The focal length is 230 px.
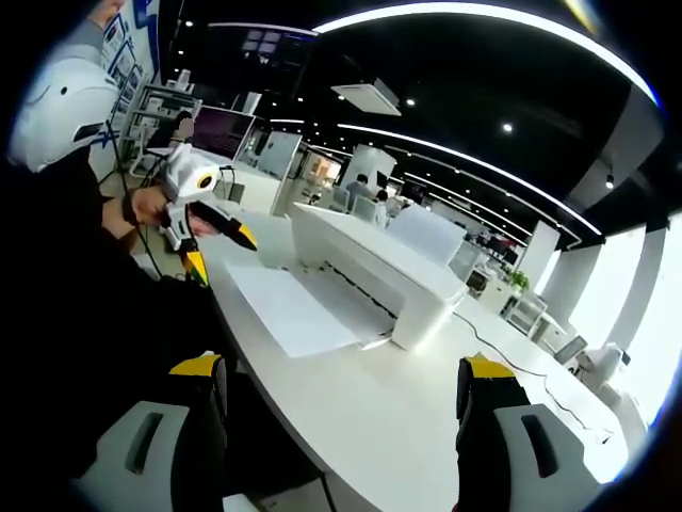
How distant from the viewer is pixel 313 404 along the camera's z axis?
23.2 centimetres

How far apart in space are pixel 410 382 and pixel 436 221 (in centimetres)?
51.8

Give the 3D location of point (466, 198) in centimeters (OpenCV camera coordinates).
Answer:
(275.1, -139.1, 443.9)

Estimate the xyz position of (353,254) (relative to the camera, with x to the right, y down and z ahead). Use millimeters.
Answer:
(16, -11, 427)

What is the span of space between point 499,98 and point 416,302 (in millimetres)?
3043

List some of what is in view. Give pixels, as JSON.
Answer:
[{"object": "dark ceiling", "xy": [480, 75]}]

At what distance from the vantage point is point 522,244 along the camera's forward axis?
4.244 m

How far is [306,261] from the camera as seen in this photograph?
60.0 cm

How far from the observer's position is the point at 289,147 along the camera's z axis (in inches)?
97.23

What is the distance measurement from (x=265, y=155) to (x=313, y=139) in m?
2.537

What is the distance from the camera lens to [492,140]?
272.2 centimetres

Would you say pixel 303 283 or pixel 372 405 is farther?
pixel 303 283

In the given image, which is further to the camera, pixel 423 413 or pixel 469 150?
pixel 469 150

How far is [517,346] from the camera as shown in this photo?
68.8cm

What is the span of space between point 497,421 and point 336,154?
522.8 centimetres

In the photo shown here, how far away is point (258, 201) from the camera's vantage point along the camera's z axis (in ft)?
7.074

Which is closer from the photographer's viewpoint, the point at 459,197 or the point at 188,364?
the point at 188,364

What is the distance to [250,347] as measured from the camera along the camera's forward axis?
0.904 feet
